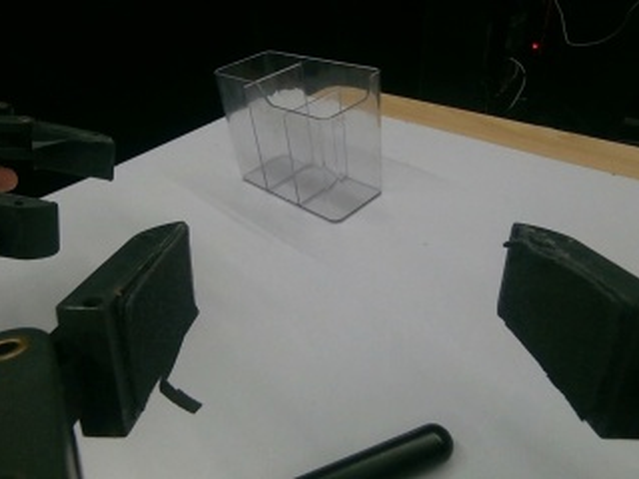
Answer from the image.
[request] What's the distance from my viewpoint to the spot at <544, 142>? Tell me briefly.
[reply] The spot at <544, 142> sits about 43.2 cm away.
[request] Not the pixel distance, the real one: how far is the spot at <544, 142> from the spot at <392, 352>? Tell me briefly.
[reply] Looks like 31.2 cm.
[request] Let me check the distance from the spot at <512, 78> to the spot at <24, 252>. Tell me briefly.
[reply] I get 186.8 cm.
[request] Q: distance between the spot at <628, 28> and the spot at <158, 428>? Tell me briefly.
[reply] About 156.7 cm apart.
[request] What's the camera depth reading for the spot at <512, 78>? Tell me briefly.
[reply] Approximately 169.1 cm.
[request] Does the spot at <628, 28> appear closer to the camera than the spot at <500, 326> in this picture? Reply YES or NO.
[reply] NO
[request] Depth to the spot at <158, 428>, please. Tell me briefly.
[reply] 21.3 cm or so.
